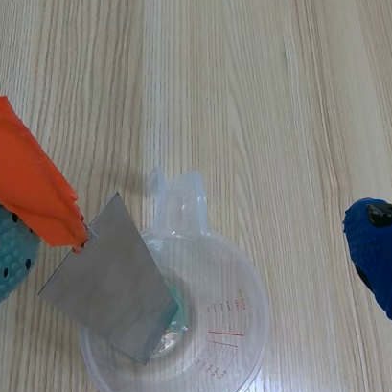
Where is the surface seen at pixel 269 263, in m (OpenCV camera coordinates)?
(0.059, 0.054, 0.295)

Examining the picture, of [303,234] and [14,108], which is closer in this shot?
[14,108]

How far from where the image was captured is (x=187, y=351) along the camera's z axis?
0.823 feet

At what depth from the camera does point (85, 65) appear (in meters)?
0.302

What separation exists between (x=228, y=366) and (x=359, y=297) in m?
0.167

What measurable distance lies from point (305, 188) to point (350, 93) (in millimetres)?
128

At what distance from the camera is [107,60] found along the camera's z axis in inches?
12.16

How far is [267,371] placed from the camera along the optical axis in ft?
0.879

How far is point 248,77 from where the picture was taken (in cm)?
34.5

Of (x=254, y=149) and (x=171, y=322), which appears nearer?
(x=171, y=322)

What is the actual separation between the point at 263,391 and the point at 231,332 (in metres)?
0.084

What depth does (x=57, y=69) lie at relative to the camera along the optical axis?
295 mm

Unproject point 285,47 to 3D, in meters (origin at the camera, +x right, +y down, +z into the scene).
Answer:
(0.089, -0.148, 0.369)

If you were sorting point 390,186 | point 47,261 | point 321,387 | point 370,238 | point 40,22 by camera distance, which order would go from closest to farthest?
point 370,238, point 47,261, point 321,387, point 40,22, point 390,186

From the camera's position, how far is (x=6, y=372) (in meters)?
0.227

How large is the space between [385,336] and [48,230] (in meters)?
0.304

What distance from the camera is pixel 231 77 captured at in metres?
0.339
